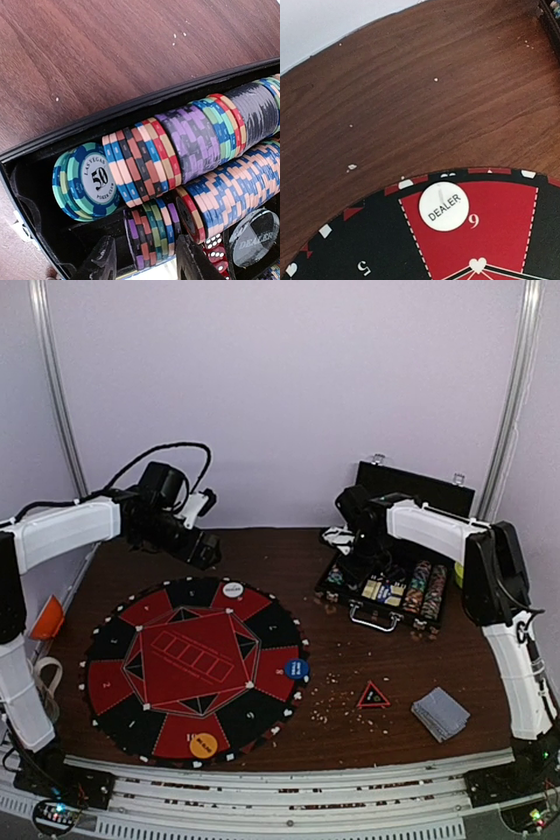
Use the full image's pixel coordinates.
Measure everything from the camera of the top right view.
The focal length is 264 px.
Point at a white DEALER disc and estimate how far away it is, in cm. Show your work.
Pixel: (445, 206)
Endpoints: (419, 207), (469, 207)
Size in the image = 469 - 419 = 50 px
Real size ≈ 4.8 cm
Distance from the camera = focal length · real size / size in the image = 264 · 4.8 / 50 = 25.3 cm
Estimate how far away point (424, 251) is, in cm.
24.3
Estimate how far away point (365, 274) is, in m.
0.238
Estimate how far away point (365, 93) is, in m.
0.294
